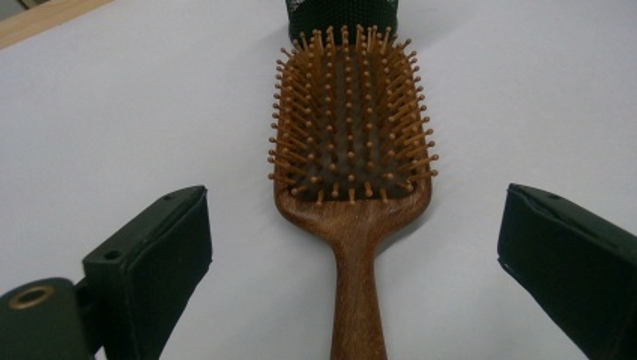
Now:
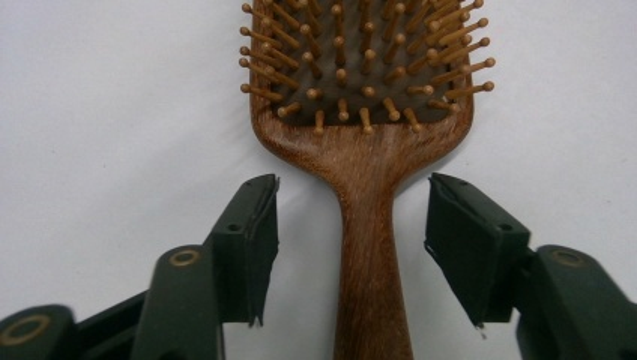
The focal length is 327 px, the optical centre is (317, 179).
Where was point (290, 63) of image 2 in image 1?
[301, 160]
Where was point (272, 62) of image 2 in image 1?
[289, 159]
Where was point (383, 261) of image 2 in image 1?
[366, 297]
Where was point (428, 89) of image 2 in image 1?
[390, 175]
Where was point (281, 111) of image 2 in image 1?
[294, 191]
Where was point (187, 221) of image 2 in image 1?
[224, 271]
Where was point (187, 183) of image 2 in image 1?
[226, 243]
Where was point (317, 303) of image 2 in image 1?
[319, 335]
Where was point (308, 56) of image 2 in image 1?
[311, 156]
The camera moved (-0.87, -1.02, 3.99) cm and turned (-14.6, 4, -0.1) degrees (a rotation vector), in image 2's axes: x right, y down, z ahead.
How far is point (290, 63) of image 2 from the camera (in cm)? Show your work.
Match in image 1: (301, 160)
Lens distortion: small
Corrected for the turn = (301, 160) rotated by (14.6, -4, 0.1) degrees = (277, 73)
Parallax in x = 277 − 290 = -13 px
Pixels from centre = 277 − 317 = -40 px
Depth = (focal length × move right − pixels from centre × move ahead) / parallax = (327 × (-0.87) − (-40) × 3.99) / (-13) = (-284.49 − (-159.6)) / (-13) = -124.89 / (-13) = 9.6 cm
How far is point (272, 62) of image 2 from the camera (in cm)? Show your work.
Match in image 1: (289, 159)
Lens distortion: small
Corrected for the turn = (289, 159) rotated by (14.6, -4, 0.1) degrees = (264, 71)
Parallax in y = 71 − 62 = 9 px, too small to triangulate
Depth by eye ≈ 9.4 cm
